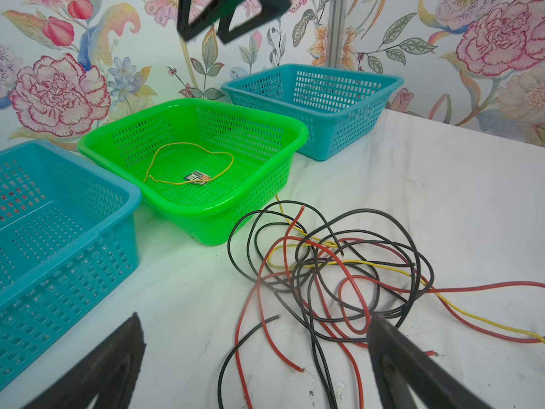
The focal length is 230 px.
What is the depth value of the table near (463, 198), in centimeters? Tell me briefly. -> About 38.0 cm from the camera.
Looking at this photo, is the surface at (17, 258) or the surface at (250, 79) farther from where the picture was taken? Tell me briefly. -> The surface at (250, 79), I'd say.
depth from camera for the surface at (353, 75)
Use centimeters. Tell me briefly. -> About 56.5 cm from the camera.
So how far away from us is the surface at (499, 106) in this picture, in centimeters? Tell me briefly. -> Roughly 55.4 cm.
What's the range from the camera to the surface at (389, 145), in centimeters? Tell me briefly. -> Somewhere near 50.9 cm.
